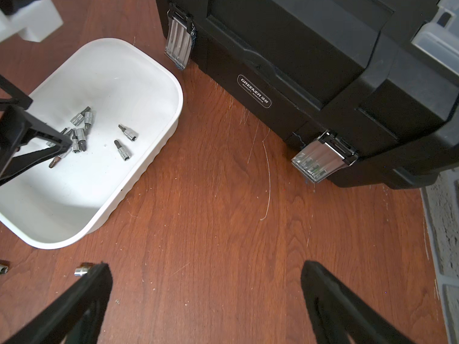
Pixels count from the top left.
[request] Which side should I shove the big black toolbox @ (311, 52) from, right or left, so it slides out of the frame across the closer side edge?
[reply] left
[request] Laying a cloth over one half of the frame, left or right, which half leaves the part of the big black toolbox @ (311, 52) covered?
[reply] right
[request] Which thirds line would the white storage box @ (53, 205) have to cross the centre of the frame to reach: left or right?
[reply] right
